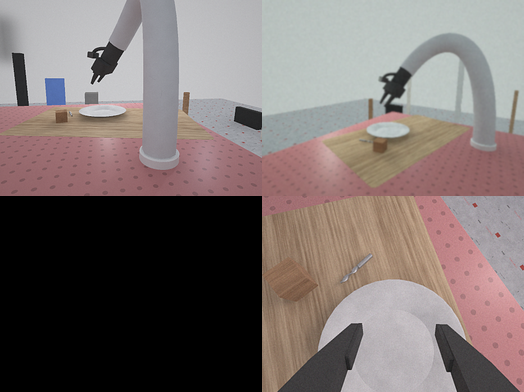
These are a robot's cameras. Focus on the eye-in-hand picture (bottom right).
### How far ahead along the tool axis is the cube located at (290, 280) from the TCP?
Looks like 10.3 centimeters.

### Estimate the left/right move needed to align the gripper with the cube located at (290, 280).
Just about 14.2 centimeters left.

